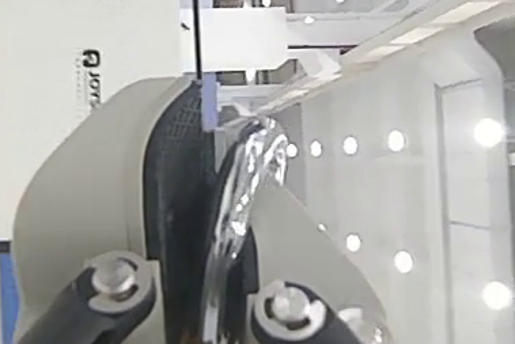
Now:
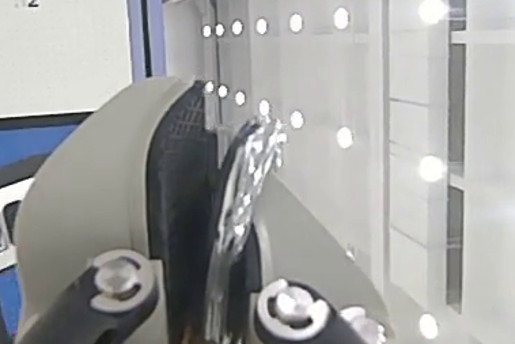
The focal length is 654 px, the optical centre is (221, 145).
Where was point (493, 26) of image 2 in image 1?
out of view
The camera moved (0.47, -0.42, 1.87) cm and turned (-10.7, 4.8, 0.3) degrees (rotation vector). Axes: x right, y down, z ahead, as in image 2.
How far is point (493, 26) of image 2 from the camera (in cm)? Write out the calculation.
In image 1: out of view, so can't triangulate
Depth ~ 485.3 cm
